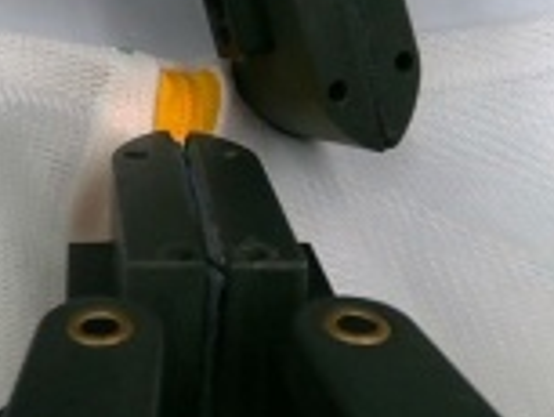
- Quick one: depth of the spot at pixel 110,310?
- 0.072m
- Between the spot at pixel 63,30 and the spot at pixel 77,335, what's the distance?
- 0.081m
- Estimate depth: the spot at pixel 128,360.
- 0.066m
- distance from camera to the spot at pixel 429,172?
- 0.139m
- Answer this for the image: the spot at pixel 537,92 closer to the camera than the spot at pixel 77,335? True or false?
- false
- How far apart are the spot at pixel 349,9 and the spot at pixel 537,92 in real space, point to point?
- 0.048m
